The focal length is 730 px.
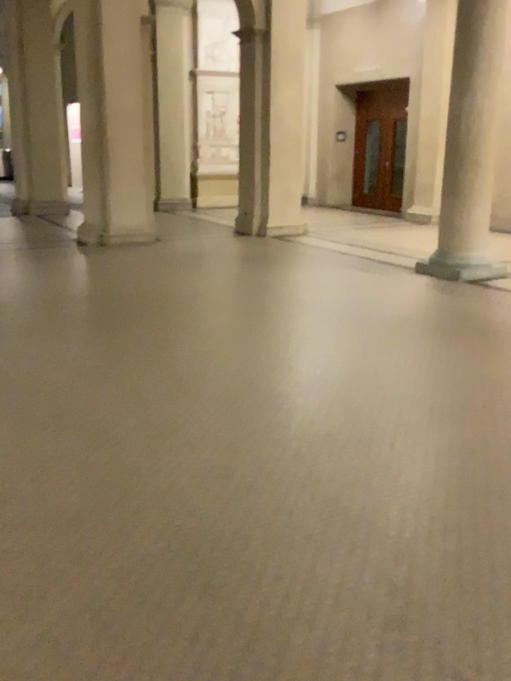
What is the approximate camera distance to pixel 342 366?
487 cm

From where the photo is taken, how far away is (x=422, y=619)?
7.76 feet

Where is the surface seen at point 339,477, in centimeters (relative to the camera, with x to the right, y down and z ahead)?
(38, 62, 332)

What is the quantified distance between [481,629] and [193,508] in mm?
1227

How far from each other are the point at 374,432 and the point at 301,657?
1.77 metres

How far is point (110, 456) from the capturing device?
3.51 metres

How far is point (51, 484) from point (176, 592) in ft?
3.27

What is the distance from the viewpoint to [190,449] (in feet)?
11.8

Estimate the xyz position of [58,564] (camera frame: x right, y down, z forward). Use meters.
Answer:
(-0.70, 0.80, 2.64)

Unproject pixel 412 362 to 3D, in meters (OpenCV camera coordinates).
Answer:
(1.07, 0.15, 4.96)

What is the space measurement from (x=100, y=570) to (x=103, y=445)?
1.08 metres

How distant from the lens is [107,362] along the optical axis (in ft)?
16.0

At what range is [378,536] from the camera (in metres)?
2.84

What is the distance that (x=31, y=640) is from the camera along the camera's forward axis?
2232 millimetres

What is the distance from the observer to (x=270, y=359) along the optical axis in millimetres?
4987

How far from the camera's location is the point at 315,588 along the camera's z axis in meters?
2.51
